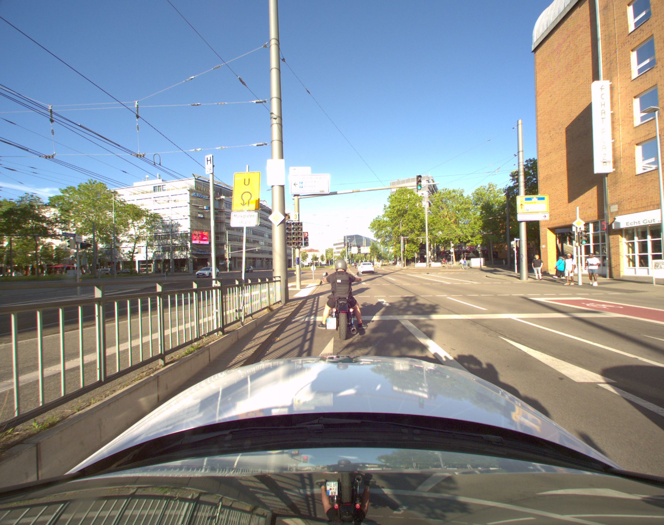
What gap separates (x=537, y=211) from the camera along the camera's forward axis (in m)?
17.9

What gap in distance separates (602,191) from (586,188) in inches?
45.8

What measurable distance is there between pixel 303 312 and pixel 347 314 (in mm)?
3170

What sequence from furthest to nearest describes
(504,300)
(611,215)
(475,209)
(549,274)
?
(475,209) → (549,274) → (611,215) → (504,300)

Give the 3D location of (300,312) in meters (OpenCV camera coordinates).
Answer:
(-1.11, 1.55, 7.54)

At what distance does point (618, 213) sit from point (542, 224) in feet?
19.5

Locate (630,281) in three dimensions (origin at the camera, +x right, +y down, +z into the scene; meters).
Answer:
(16.03, 1.12, 13.56)

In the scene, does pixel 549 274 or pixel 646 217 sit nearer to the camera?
pixel 646 217

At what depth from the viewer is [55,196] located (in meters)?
50.1

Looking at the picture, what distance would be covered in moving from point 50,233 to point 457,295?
59309 mm

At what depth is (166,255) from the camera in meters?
66.4

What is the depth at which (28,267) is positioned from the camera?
75078 mm

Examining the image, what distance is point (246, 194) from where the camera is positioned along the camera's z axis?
17.9ft

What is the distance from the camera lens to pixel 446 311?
7.52 metres

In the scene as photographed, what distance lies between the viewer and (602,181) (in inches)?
647

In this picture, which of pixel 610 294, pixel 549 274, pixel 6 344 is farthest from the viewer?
pixel 549 274

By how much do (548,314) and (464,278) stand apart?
1448cm

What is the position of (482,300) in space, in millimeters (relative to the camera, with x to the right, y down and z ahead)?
(5613, 1486, 9540)

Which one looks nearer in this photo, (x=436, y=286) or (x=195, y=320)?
(x=195, y=320)

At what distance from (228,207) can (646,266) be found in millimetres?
22114

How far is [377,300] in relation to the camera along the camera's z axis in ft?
31.9

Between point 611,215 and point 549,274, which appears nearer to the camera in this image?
point 611,215

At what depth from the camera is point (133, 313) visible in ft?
8.03
